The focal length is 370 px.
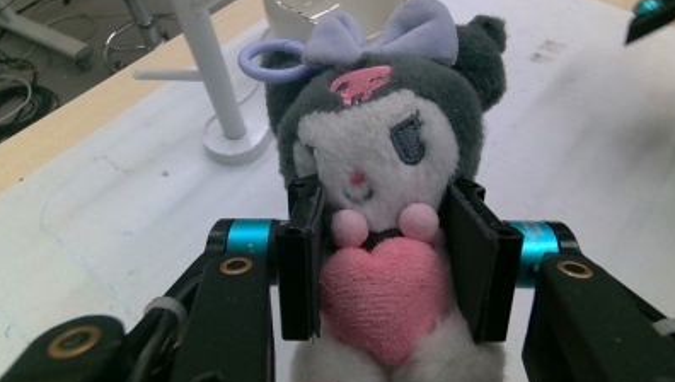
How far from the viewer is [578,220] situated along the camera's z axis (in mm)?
299

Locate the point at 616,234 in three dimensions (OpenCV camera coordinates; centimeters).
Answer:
(22.6, 3.5, 29.3)

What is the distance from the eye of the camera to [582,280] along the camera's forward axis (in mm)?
66

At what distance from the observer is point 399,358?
0.254 feet

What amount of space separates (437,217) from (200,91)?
346mm

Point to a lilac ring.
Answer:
(270, 60)

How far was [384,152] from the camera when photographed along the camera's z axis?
9.0 cm

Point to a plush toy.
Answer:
(386, 154)

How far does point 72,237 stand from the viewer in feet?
0.964

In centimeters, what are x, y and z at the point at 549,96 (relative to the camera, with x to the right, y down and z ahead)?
(21.9, -9.8, 37.3)

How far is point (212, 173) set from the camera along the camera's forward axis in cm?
32.5

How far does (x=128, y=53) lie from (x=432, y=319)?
61.83 inches

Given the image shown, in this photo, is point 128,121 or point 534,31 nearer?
point 128,121

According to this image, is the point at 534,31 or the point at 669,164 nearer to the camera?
the point at 669,164

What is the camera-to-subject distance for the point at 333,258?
88mm

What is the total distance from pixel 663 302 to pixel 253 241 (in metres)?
0.323

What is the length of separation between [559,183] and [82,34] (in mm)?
1715

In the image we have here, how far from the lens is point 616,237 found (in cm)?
29.1

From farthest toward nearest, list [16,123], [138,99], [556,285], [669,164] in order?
[16,123], [138,99], [669,164], [556,285]
